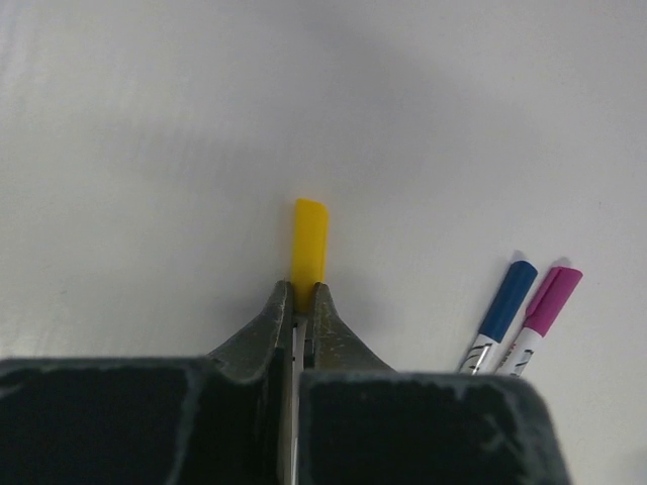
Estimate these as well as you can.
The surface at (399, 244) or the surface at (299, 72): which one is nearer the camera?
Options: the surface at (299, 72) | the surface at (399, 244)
the surface at (299, 72)
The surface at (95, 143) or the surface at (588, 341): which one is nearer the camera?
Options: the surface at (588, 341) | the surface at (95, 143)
the surface at (95, 143)
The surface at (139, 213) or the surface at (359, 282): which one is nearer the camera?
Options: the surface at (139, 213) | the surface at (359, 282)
the surface at (139, 213)
